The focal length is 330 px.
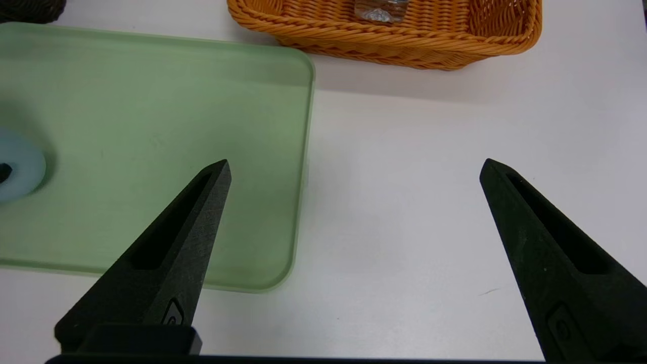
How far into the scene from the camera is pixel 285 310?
319 mm

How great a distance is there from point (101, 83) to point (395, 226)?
365mm

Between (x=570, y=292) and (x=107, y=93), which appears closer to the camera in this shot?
(x=570, y=292)

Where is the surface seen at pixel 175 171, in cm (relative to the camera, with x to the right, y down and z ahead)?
(-16.1, -1.4, 34.9)

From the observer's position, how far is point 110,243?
0.33 meters

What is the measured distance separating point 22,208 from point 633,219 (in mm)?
643

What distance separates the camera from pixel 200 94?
37.0cm

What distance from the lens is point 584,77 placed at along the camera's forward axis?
1.283ft

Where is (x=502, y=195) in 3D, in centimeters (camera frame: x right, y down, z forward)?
(5.6, 0.4, 10.5)

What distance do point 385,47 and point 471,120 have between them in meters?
0.13

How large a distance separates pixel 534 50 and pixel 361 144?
9.88 inches

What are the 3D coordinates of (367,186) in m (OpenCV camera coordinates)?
(0.044, 0.002, 0.351)

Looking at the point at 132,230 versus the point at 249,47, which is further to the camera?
the point at 249,47

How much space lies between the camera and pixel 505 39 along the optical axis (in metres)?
0.30

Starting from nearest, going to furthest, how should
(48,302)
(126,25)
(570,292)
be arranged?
(570,292), (48,302), (126,25)

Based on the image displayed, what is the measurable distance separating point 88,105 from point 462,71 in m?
0.43

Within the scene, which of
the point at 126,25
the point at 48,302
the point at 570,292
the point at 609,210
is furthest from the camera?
the point at 126,25

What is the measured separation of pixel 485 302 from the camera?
32.4 cm

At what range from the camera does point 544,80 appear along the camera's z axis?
38.9 centimetres

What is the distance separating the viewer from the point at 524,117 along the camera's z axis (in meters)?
0.38

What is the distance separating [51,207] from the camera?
33.7cm

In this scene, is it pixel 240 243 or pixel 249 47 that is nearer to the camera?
pixel 240 243

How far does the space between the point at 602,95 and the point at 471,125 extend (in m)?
0.17
